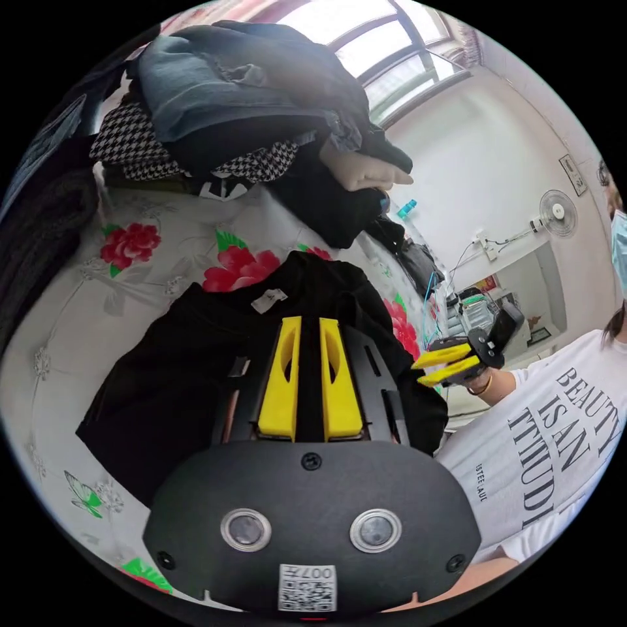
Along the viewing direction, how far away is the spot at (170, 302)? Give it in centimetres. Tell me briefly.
From the lens, the spot at (170, 302) is about 16.6 cm away.
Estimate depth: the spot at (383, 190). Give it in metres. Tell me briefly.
In this image, the depth of the spot at (383, 190) is roughly 0.436 m.
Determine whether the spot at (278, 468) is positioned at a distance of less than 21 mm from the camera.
nope
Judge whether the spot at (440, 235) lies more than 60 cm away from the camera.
yep
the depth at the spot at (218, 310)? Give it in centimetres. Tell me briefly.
Looking through the camera, the spot at (218, 310) is about 18.2 cm away.
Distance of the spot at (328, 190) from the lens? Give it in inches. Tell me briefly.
The spot at (328, 190) sits 14.7 in from the camera.
